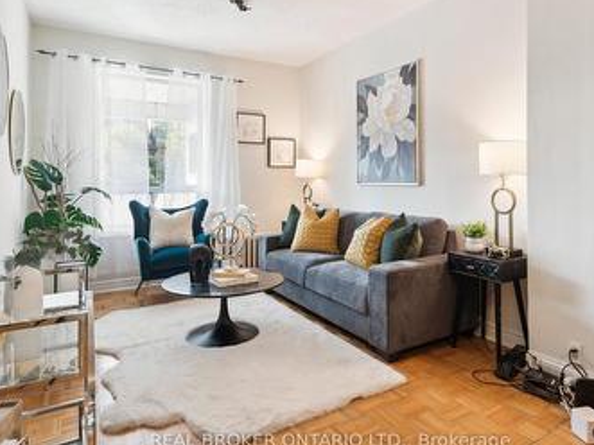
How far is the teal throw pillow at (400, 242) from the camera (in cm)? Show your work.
Endpoints: (406, 222), (406, 259)
Physical size ≈ 27.1 cm
Size in the image = 259 - 222 = 37 px
Focal length ≈ 410 px
Distance from the camera = focal length · physical size / size in the image = 410 · 27.1 / 37 = 300.3 cm
